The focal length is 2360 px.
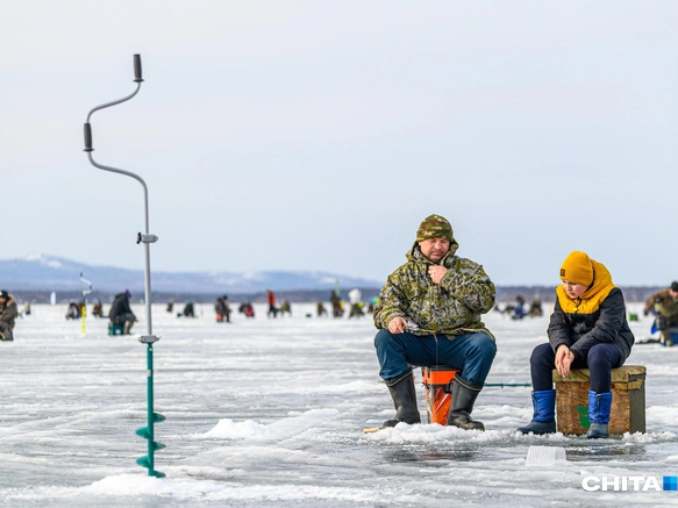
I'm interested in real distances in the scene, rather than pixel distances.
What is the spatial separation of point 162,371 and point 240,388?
722cm

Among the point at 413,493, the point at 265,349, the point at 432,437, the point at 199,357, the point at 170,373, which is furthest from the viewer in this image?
the point at 265,349

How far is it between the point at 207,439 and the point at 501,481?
4.28 meters

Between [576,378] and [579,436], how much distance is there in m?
0.52

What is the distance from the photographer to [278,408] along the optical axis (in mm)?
20808

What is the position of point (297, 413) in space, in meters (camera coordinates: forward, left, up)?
(19.80, 0.35, -1.33)

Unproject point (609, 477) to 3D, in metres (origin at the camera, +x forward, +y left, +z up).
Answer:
(12.04, -1.38, -1.14)

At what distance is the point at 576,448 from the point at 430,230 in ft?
8.23

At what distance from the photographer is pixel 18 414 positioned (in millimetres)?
19984

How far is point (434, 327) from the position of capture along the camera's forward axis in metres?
16.8

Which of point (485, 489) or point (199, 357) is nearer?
point (485, 489)

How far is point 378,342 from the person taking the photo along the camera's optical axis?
55.0 feet

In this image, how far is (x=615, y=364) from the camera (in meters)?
16.3

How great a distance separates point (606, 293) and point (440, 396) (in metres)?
1.46

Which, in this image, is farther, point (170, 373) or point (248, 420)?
point (170, 373)

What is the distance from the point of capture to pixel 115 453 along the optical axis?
1443cm

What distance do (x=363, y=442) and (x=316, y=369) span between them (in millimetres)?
18615

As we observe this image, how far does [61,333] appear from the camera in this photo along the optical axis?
76269mm

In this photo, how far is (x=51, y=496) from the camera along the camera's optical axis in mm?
11115

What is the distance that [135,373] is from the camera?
3170 cm

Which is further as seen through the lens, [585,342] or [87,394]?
[87,394]

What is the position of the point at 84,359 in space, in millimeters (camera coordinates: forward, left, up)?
(40130, 4324, -1797)

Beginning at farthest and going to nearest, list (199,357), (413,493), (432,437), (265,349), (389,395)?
1. (265,349)
2. (199,357)
3. (389,395)
4. (432,437)
5. (413,493)
